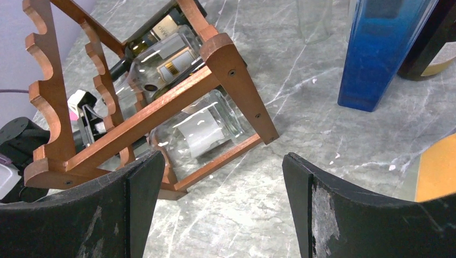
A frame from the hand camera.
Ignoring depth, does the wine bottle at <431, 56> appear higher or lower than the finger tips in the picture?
higher
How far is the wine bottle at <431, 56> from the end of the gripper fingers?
13.7 inches
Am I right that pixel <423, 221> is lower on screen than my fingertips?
yes
